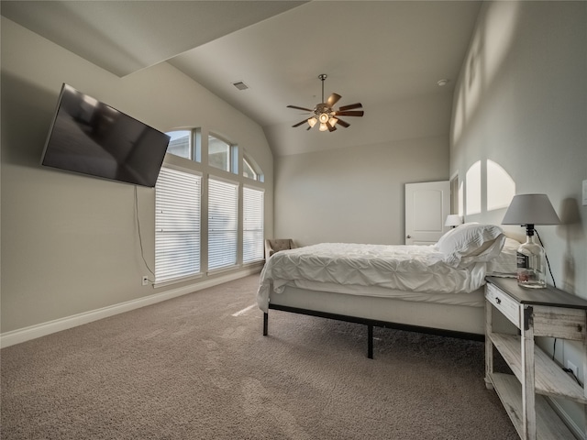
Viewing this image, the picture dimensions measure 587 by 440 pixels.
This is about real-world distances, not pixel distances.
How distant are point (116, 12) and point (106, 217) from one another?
84.5 inches

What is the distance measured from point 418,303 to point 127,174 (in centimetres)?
352

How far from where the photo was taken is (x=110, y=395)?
1664 millimetres

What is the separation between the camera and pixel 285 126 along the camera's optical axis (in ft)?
19.6

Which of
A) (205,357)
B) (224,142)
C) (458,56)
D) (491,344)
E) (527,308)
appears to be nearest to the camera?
(527,308)

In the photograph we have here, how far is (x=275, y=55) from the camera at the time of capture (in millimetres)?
3533

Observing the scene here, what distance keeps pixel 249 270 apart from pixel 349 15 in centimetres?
480

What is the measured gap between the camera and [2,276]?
7.55 feet

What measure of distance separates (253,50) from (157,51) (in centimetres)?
130

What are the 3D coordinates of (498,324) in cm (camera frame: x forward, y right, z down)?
(183, 149, 77)

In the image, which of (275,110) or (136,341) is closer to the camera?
(136,341)

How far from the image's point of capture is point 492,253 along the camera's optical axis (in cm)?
181

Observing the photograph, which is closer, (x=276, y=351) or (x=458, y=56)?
(x=276, y=351)

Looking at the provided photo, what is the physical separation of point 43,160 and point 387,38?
408cm

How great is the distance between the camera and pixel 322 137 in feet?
19.5

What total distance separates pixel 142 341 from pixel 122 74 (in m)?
3.20

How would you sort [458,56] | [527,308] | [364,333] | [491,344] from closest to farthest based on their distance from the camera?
1. [527,308]
2. [491,344]
3. [364,333]
4. [458,56]

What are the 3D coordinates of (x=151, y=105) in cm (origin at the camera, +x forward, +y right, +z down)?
(361, -204, -164)

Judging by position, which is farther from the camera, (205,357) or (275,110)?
(275,110)

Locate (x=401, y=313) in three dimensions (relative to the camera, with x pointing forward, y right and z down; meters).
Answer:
(2.13, 0.92, 0.79)

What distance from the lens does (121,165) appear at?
304 cm

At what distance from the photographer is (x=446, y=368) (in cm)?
200

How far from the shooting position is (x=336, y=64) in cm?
371
